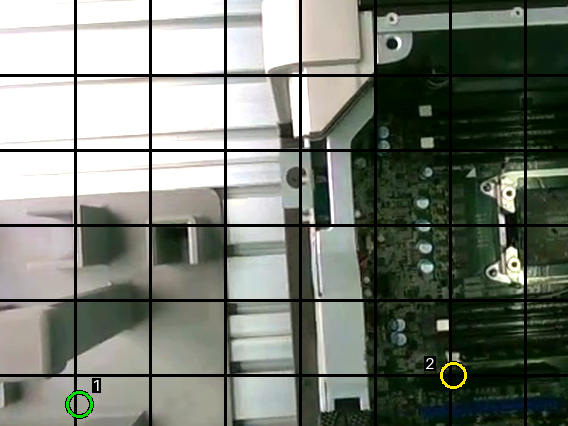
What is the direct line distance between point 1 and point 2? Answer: About 24.8 centimetres.
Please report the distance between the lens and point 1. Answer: About 37.7 centimetres.
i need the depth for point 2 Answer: About 35.4 centimetres.
